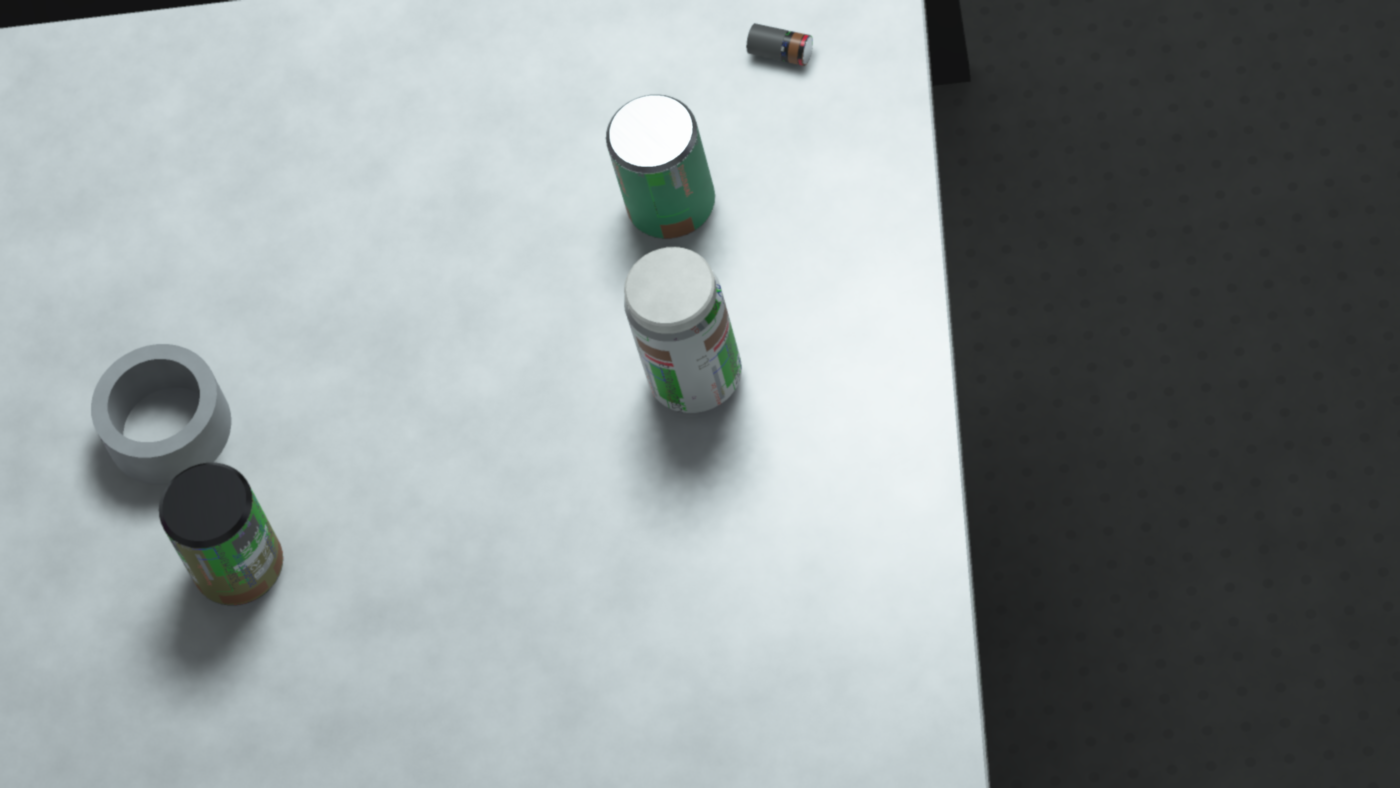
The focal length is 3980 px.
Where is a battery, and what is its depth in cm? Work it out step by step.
Location: (779, 44)
Edge pixels: (747, 37), (811, 51)
Apparent size = √((811 − 747)² + (51 − 37)²) = 66 px
True size ≈ 5.5 cm
Distance from the camera = focal length × true size ÷ apparent size = 3980 × 5.5 ÷ 66 = 331.7 cm
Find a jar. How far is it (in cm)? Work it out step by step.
Location: (682, 330)
Edge pixels: (635, 343), (728, 316)
Apparent size = √((728 − 635)² + (343 − 316)²) = 97 px
True size ≈ 7.5 cm
Distance from the camera = focal length × true size ÷ apparent size = 3980 × 7.5 ÷ 97 = 307.7 cm
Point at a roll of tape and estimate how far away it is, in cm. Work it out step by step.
Location: (145, 380)
Edge pixels: (102, 441), (217, 383)
Apparent size = √((217 − 102)² + (441 − 383)²) = 129 px
True size ≈ 10.2 cm
Distance from the camera = focal length × true size ÷ apparent size = 3980 × 10.2 ÷ 129 = 314.7 cm
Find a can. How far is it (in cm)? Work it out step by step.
Location: (221, 533)
Edge pixels: (179, 556), (263, 512)
Apparent size = √((263 − 179)² + (556 − 512)²) = 95 px
True size ≈ 7.3 cm
Distance from the camera = focal length × true size ÷ apparent size = 3980 × 7.3 ÷ 95 = 305.8 cm
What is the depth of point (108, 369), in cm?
320.2
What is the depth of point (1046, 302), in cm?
393.1
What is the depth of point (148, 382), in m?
3.228
